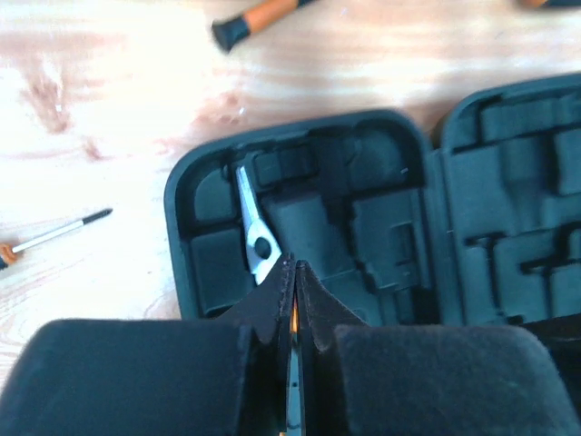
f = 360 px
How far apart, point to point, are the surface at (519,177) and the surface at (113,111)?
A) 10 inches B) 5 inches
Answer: A)
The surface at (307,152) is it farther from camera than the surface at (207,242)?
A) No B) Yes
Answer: B)
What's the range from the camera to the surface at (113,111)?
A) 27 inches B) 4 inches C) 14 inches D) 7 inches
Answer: D)
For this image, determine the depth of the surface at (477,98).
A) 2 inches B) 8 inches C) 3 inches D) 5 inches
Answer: B)
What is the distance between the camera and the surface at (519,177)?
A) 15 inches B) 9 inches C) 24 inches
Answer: B)
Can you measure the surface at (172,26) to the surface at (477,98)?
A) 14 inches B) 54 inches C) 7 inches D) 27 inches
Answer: C)
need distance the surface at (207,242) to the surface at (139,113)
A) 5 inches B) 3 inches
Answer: B)
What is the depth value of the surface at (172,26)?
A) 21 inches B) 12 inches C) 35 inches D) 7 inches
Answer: D)
